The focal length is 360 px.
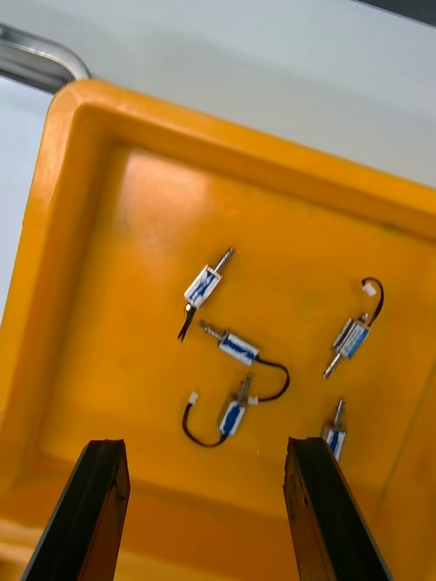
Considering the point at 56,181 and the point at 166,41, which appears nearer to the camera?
the point at 56,181

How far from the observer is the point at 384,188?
0.213 metres

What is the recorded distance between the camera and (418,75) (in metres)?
0.269

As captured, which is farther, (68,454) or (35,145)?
(68,454)

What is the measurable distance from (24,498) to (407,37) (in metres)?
0.451

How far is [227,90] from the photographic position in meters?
0.270

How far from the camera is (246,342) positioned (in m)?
0.281

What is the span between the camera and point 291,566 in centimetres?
27.1

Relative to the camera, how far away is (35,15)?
263mm

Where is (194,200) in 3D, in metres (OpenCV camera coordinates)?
(-0.011, -0.064, 0.280)

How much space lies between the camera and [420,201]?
214 millimetres

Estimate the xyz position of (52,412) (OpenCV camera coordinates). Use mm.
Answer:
(-134, 111, 302)

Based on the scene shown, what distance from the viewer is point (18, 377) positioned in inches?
9.31

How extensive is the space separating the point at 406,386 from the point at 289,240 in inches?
6.26

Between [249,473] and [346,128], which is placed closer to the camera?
[346,128]

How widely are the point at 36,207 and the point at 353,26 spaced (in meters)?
0.263

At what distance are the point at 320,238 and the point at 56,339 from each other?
0.736 feet

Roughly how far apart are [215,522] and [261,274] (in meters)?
0.208

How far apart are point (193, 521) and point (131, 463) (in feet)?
0.228

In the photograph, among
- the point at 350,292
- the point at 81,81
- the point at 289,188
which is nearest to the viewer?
the point at 81,81

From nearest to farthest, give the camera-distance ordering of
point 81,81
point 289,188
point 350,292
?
point 81,81 → point 289,188 → point 350,292

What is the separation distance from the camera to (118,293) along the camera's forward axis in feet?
0.947

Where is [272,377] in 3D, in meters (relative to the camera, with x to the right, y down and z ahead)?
(0.053, 0.079, 0.297)
